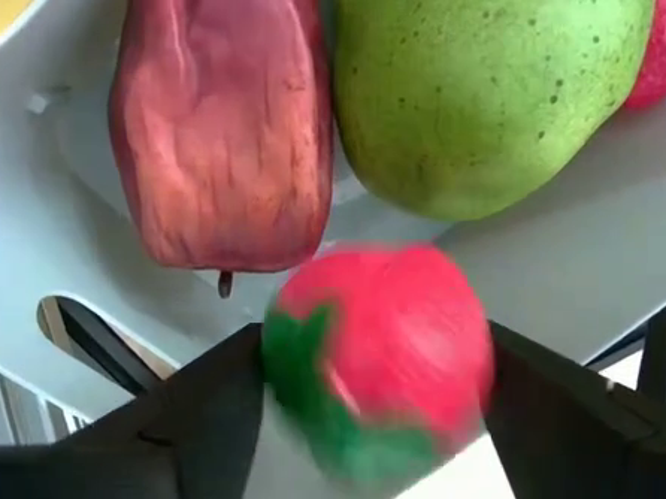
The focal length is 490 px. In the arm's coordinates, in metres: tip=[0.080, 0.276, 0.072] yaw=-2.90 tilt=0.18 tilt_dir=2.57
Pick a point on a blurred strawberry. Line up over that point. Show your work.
Blurred strawberry: pixel (380, 380)
Where the gripper would land: (380, 349)
Error right in the picture ≈ -0.005 m
Error up in the picture ≈ 0.012 m, ignoring height (the point only appears below the landing spot because of the viewpoint)
Picture right, in the arm's axes = (cos(yaw), sin(yaw)) = (cos(-2.90), sin(-2.90)) = (-0.971, -0.239)
Picture up, in the arm's axes = (-sin(yaw), cos(yaw)) = (0.239, -0.971)
Move = error right × picture right + error up × picture up = -0.005 × (-0.971, -0.239) + 0.012 × (0.239, -0.971) = (0.008, -0.010) m
Goal = tip + move = (0.080, 0.276) + (0.008, -0.010) = (0.088, 0.266) m
Length of the move = √(0.008² + (-0.010)²) = 0.013 m
Lined up before moving (within 0.02 m)? 0.013 < 0.02, so yes
